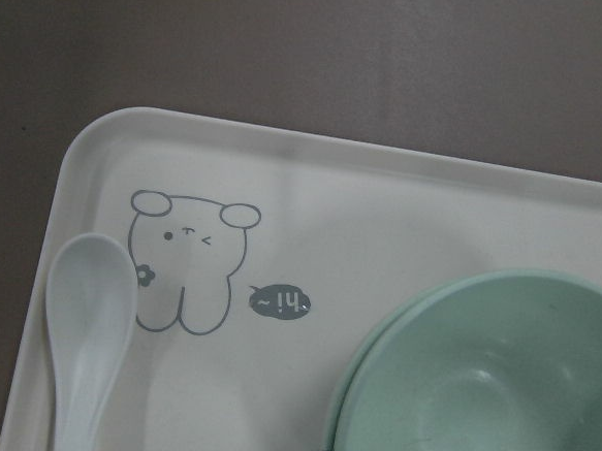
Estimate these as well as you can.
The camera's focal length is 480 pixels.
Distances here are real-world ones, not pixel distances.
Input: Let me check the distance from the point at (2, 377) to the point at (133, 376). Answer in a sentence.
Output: The point at (2, 377) and the point at (133, 376) are 5.4 centimeters apart.
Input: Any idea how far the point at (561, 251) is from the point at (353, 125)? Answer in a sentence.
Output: The distance of the point at (561, 251) from the point at (353, 125) is about 12.7 centimeters.
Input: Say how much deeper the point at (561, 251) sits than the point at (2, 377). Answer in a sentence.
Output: Behind the point at (2, 377), at a greater camera distance, sits the point at (561, 251), by 4.8 centimeters.
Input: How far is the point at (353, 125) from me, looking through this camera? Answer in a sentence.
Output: The distance between the lens and the point at (353, 125) is 24.8 centimeters.
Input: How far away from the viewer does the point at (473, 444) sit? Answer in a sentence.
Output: From where the picture was taken, the point at (473, 444) is about 20.9 centimeters away.
